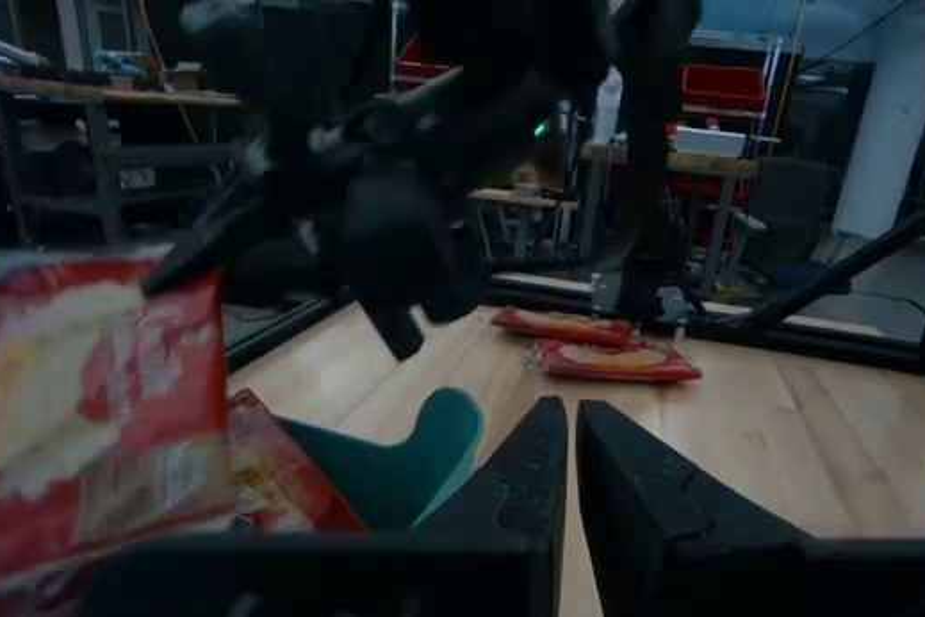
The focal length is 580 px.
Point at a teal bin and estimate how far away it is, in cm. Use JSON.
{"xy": [396, 480], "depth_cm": 31.5}
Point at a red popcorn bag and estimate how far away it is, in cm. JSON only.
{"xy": [293, 501], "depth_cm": 26.6}
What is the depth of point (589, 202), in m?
2.772
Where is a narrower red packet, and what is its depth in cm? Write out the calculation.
Location: (542, 323)
Endpoints: (494, 319), (630, 335)
Span in pixels = √((630 - 494)² + (335 - 319)²) = 137 px
Physical span ≈ 15.9 cm
Distance = focal length · physical span / span in pixels = 580 · 15.9 / 137 = 67.3 cm
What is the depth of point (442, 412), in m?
0.302
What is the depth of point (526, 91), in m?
0.277
